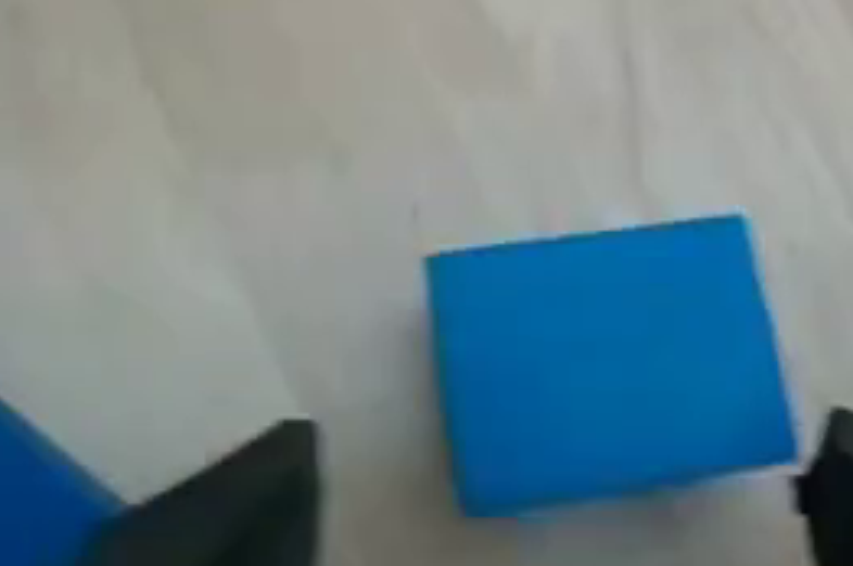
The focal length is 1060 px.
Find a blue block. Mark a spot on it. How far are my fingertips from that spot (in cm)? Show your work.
Where the fingertips would meet: pixel (574, 458), depth ~ 10.9 cm
Blue block: pixel (607, 339), depth ~ 11.9 cm
Forward = object depth - fingertip depth = 11.9 - 10.9 = 1.0 cm
Right of the fingertips ~ 0.5 cm
Down from the fingertips ~ -1.2 cm
Distance = sqrt(forward**2 + right**2 + down**2) = sqrt(1.0**2 + 0.5**2 + (-1.2)**2) = 1.6 cm
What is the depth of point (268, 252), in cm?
13.8
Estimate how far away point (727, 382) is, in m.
0.12
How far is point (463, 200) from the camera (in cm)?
14.2
